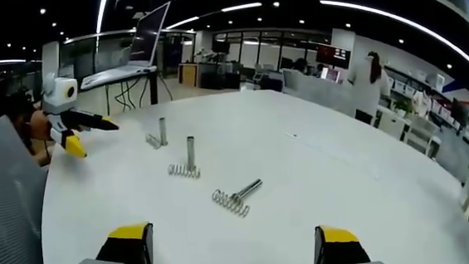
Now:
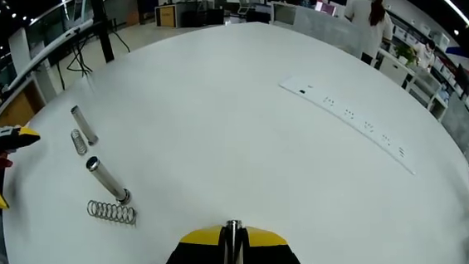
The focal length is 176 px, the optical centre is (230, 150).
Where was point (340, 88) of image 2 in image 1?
[324, 135]
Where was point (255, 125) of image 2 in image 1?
[265, 149]
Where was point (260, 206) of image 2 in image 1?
[267, 179]
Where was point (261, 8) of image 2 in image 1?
[274, 75]
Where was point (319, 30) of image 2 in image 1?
[323, 95]
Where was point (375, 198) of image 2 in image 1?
[340, 186]
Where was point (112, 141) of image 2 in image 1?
[179, 146]
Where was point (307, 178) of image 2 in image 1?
[293, 172]
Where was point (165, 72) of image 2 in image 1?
[207, 118]
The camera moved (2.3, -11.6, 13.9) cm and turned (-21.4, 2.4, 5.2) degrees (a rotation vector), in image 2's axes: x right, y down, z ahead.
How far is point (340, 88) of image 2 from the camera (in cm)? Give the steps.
Match in image 1: (324, 135)
Lens distortion: too large to triangulate
Depth by eye ~ 31.1 cm
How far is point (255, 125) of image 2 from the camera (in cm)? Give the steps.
Match in image 1: (265, 149)
Lens distortion: small
With the camera's turn undone = (265, 149) rotated by (21.4, -2.4, -5.2) degrees = (256, 77)
Shift in y = 77 - 125 = -48 px
Pixels from centre = 77 - 150 = -73 px
Depth = (focal length * move down - pixels from centre * move ahead) / shift = (176 * (-11.6) - (-73) * 13.9) / (-48) = (-2041.6 - (-1014.7)) / (-48) = -1026.9 / (-48) = 21.4 cm
